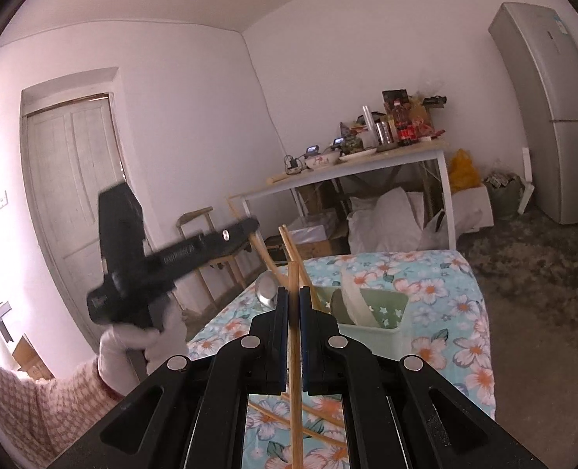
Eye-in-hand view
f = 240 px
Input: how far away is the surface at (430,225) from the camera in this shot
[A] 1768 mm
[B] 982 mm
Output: [B] 982 mm
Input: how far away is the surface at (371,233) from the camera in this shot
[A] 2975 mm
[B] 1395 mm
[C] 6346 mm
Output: [B] 1395 mm
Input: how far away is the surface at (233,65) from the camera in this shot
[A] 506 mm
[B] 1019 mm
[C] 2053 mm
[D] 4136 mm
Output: [C] 2053 mm
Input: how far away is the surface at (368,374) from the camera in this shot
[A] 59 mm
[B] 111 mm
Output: [A] 59 mm
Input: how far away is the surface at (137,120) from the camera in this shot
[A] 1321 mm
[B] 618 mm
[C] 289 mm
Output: [A] 1321 mm
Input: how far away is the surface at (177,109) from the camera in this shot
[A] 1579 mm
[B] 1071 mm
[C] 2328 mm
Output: [A] 1579 mm
